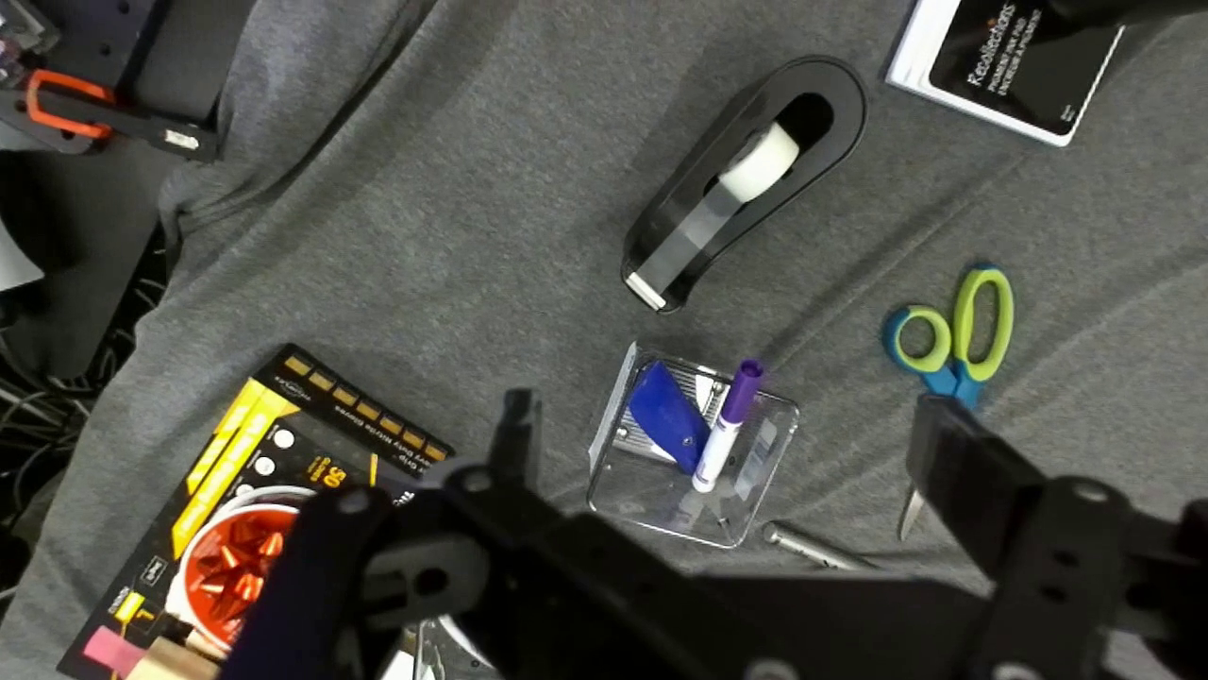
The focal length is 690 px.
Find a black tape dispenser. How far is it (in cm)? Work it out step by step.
Pixel: (781, 135)
Endpoints: (623, 278), (852, 70)
Size in pixels = sqrt((852 - 623)^2 + (278 - 70)^2) = 309 px
True size ≈ 16.0 cm
Distance from the camera = focal length * true size / size in pixels = 690 * 16.0 / 309 = 35.7 cm
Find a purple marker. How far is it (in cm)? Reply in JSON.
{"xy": [744, 388], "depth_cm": 36.8}
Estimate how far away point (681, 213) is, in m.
0.387
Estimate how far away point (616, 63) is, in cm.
41.0
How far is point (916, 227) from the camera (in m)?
0.451
